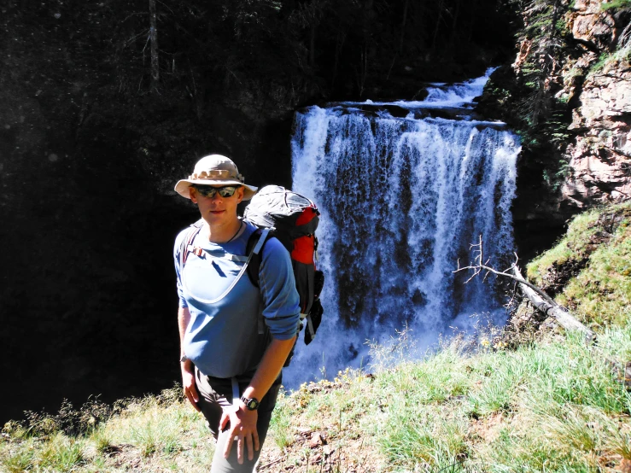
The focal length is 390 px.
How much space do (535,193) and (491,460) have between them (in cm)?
1095

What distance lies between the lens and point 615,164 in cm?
962

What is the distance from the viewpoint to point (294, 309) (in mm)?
1711

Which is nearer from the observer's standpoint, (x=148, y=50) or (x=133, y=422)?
(x=133, y=422)

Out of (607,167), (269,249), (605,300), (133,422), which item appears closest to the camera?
(269,249)

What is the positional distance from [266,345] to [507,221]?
11.2 m

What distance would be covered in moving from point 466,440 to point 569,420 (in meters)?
0.59

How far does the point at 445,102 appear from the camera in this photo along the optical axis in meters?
14.5

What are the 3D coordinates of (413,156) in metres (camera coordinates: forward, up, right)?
(10.98, 2.25, 2.76)

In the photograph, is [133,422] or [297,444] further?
[133,422]

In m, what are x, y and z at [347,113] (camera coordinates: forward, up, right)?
(11.16, 3.50, 0.93)

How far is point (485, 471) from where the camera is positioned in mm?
1986

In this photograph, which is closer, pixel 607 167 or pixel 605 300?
pixel 605 300

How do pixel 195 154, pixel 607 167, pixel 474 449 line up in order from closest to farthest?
pixel 474 449, pixel 607 167, pixel 195 154

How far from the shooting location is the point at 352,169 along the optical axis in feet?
37.0

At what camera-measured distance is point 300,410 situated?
12.5ft

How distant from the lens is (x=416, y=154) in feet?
35.9

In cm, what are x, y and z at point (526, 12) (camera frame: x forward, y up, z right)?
(1260, 723, 680)

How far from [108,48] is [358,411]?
12.9 meters

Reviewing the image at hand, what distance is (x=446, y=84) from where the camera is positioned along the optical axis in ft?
53.2

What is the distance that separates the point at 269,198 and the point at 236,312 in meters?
0.73

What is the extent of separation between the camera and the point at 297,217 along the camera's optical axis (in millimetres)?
2107

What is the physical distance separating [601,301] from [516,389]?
5714 mm
